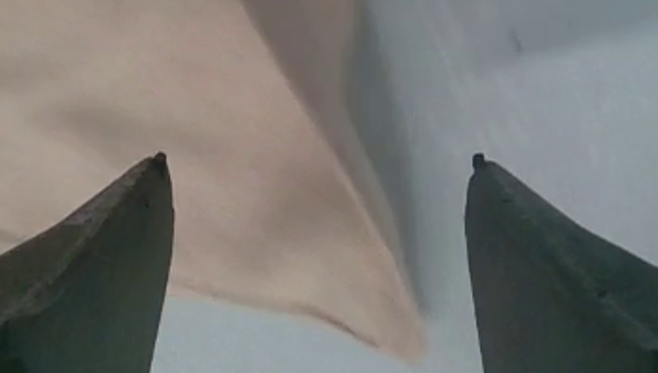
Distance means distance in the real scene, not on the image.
* **range point (x=111, y=209) to point (x=178, y=37):** 7 cm
* **range point (x=199, y=322) to point (x=377, y=207):** 7 cm
* **range point (x=626, y=106) to point (x=56, y=58):** 12 cm
